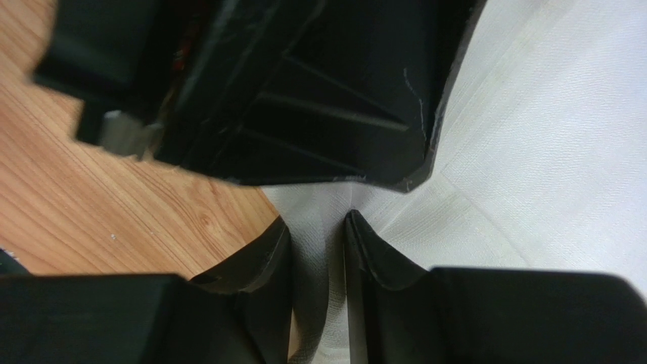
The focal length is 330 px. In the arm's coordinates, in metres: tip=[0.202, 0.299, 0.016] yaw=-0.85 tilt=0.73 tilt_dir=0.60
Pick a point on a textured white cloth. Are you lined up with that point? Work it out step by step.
Textured white cloth: at (531, 200)
Spot straight below the gripper: (318, 218)
Error right in the picture ≈ 0.109 m
Error up in the picture ≈ 0.004 m
Picture right, in the arm's axes = (cos(yaw), sin(yaw)) = (cos(-0.85), sin(-0.85)) = (0.660, -0.751)
Picture up, in the arm's axes = (-sin(yaw), cos(yaw)) = (0.751, 0.660)
Move = error right × picture right + error up × picture up = 0.109 × (0.660, -0.751) + 0.004 × (0.751, 0.660) = (0.075, -0.079) m
New position = tip + move = (0.202, 0.299) + (0.075, -0.079) = (0.277, 0.220) m
Length of the move = √(0.075² + (-0.079)²) = 0.109 m
Lined up (within 0.02 m)? 0.109 ≥ 0.02, so no
